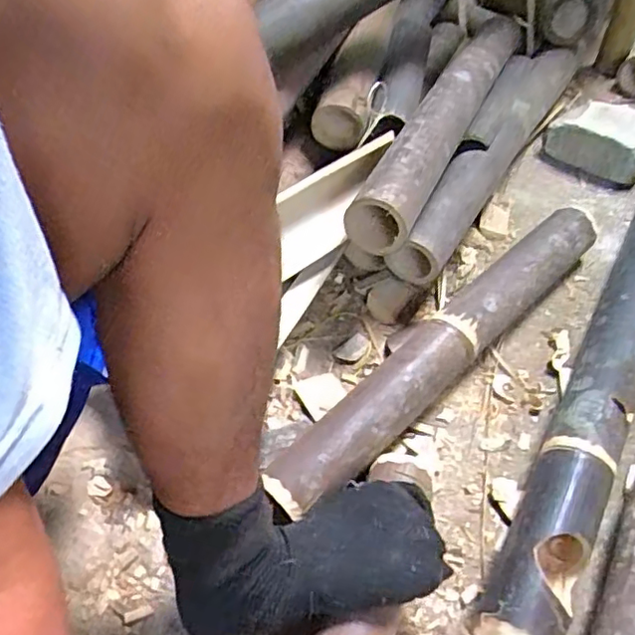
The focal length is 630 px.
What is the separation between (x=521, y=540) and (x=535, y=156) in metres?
0.62

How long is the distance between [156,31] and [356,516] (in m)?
0.39

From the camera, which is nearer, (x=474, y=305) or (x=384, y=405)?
(x=384, y=405)

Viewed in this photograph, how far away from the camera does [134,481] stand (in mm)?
596

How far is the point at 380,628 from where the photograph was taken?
0.47 meters

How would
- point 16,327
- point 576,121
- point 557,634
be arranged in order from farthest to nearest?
1. point 576,121
2. point 557,634
3. point 16,327

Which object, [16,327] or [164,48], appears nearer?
[16,327]

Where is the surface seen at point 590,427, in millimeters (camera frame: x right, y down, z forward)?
(253, 102, 580)

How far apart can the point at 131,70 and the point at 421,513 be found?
1.278 feet

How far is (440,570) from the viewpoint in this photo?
49.0 centimetres

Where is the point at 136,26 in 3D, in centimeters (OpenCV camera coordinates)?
(-7.3, -11.8, 25.5)

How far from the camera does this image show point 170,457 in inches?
14.89

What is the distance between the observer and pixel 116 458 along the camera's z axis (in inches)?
24.11

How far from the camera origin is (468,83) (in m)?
0.81

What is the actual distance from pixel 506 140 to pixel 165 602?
689 mm

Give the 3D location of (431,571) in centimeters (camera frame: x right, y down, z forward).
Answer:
(8.8, 19.6, 48.3)

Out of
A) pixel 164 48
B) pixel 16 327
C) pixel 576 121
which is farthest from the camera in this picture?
pixel 576 121

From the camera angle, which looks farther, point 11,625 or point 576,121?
point 576,121

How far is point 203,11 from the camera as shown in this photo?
9.54 inches

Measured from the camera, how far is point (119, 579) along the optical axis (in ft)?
1.81

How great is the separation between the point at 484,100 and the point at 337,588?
0.64m

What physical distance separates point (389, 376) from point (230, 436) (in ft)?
0.89

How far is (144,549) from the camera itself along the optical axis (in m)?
0.56
